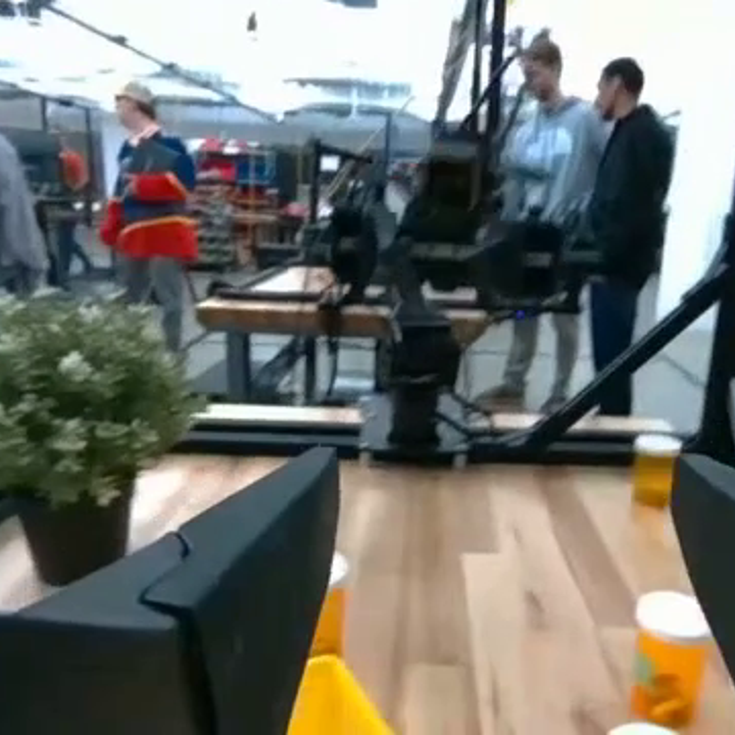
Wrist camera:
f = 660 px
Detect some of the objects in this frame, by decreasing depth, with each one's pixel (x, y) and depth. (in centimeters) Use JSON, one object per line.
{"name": "wooden workbench", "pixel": [223, 315], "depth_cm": 170.2}
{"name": "orange pill bottle", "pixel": [654, 460], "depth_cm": 67.0}
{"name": "orange pill bottle", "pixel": [674, 638], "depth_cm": 37.0}

